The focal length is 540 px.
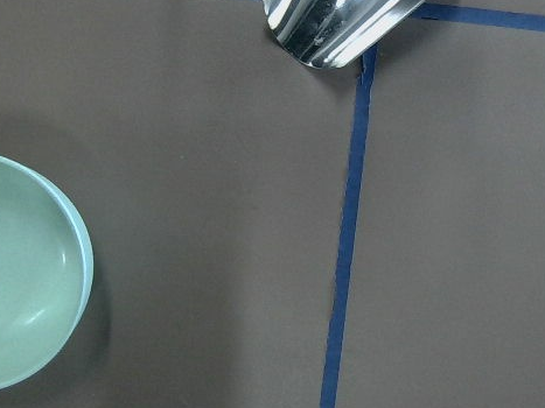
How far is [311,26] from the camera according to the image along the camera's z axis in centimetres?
32.7

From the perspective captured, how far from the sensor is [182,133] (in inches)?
14.00

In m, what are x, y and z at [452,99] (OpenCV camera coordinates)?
(0.116, -0.068, 0.342)

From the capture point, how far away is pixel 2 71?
0.36m

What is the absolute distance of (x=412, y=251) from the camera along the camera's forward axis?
1.156ft

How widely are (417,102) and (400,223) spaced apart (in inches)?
3.14

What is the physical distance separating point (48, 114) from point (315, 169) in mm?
179

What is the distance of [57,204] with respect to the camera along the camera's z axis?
0.35 meters

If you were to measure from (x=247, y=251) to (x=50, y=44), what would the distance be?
0.611ft

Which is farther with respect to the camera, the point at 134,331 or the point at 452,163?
the point at 134,331

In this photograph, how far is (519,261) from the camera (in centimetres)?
34.8

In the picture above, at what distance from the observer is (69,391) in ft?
1.23

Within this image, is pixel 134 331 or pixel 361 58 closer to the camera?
pixel 361 58

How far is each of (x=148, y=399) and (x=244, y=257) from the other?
116mm

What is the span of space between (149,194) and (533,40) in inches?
10.59

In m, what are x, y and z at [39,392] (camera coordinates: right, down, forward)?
(-0.158, 0.127, 0.378)

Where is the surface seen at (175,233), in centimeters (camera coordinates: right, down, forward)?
(-6.4, 2.0, 36.2)

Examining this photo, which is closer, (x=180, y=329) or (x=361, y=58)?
(x=361, y=58)

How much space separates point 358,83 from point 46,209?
0.717 ft

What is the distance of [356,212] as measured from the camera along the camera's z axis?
0.35 m

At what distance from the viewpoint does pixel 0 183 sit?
1.151ft
